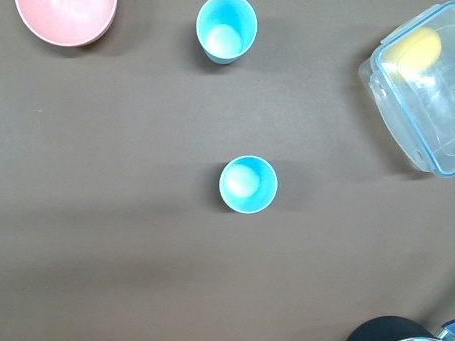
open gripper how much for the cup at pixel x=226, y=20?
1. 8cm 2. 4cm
1
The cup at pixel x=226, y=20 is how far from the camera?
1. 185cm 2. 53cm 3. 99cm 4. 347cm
2
